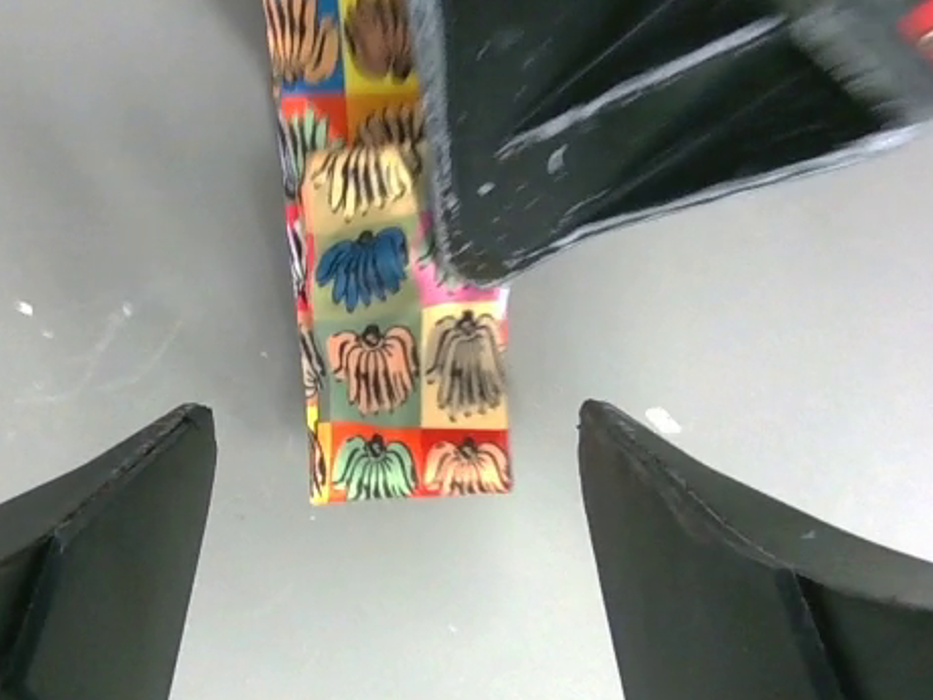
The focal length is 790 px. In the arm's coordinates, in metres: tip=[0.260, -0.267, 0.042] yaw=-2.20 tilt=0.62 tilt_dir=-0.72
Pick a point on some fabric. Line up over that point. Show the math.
Fabric: pixel (403, 344)
Spot straight below the gripper: (389, 394)
Error right in the image ~ 0.004 m
Error up in the image ~ 0.010 m
Image right, in the arm's axes = (cos(yaw), sin(yaw)) = (cos(-2.20), sin(-2.20)) = (-0.589, -0.808)
Image up, in the arm's axes = (-sin(yaw), cos(yaw)) = (0.808, -0.589)
Move = error right * image right + error up * image up = 0.004 * (-0.589, -0.808) + 0.010 * (0.808, -0.589) = (0.006, -0.009) m
New position = tip + move = (0.260, -0.267) + (0.006, -0.009) = (0.266, -0.276) m
Distance to move = sqrt(0.006**2 + (-0.009)**2) = 0.011 m
Lined up before moving (within 0.02 m)? 0.011 < 0.02, so yes
